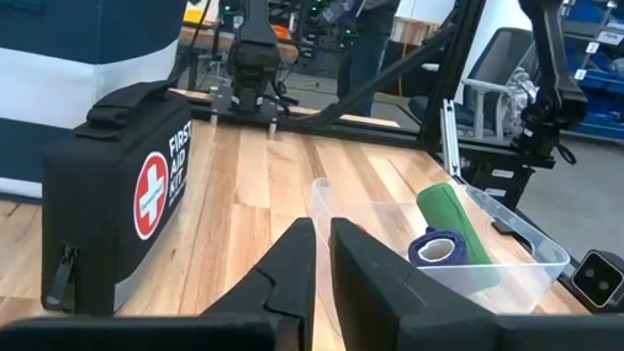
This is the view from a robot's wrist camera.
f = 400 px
Given the point at (246, 86) and the point at (608, 142), return the one closer to the camera. Answer in a sentence.
The point at (246, 86) is closest.
Where along the depth axis is the point at (429, 266), counting from the camera? Roughly is fine. Tell me briefly.
289 mm, roughly.
what's the real distance the point at (106, 271) to the point at (212, 110)
Roughly is fine. Tell me briefly.
About 508 mm, straight-line.
Quick one: depth of the point at (106, 271)? Roughly is fine. Tell me briefly.
265 mm or so.
Does the point at (69, 154) appear closer to the camera than the point at (614, 53) in this picture?
yes
Check: the point at (212, 110) nearer than 400 mm to camera?
no
